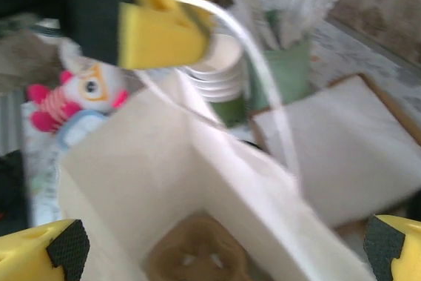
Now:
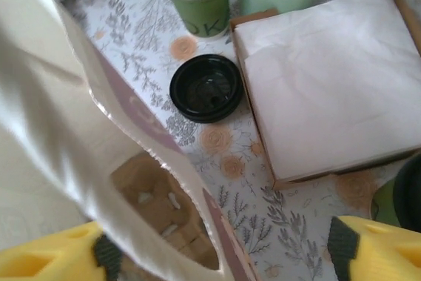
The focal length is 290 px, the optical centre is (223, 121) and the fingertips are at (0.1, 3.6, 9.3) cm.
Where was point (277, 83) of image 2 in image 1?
[294, 156]
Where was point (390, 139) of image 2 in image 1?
[392, 186]
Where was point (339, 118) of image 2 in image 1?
[349, 177]
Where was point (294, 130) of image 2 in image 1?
[316, 190]
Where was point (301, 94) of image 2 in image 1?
[315, 162]
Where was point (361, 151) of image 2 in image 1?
[372, 200]
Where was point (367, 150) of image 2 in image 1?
[376, 198]
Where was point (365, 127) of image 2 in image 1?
[371, 180]
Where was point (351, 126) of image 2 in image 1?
[359, 181]
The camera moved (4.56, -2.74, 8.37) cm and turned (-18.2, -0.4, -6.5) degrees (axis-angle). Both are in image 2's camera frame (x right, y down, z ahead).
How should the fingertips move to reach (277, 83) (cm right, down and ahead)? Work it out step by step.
In image 1: (294, 156)
Lens distortion: small
With the camera's turn undone = (294, 156) rotated by (18.2, 0.4, 6.5) degrees = (298, 71)
Disparity in x = 298 - 277 = 21 px
Pixels from centre = 298 - 223 = 75 px
Depth = (focal length × move right - pixels from centre × move ahead) / disparity = (290 × 4.56 - 75 × 8.37) / 21 = (1322.4 - 627.75) / 21 = 694.65 / 21 = 33.1 cm
Right of the camera = (x - centre x) × depth / focal length = (277 - 223) × 33.1 / 290 = 6.2 cm
Down from the camera = (y - centre y) × depth / focal length = (83 - 121) × 33.1 / 290 = -4.3 cm
From the fingertips = (right, down, depth) - fingertips = (6.2, -4.3, 33.1) - (0.1, 3.6, 9.3) = (6.1, -7.9, 23.8) cm
Between the fingers? no
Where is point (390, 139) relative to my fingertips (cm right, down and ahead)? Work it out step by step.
In image 1: (392, 186)
Lens distortion: small, but the shift is too small to rely on once the turn is undone
Depth ≈ 29.6 cm
Right of the camera ≈ 17.2 cm
Down from the camera ≈ 1.8 cm
From the fingertips = (right, down, depth) - fingertips = (17.2, 1.8, 29.6) - (0.1, 3.6, 9.3) = (17.1, -1.8, 20.3) cm
Between the fingers? no
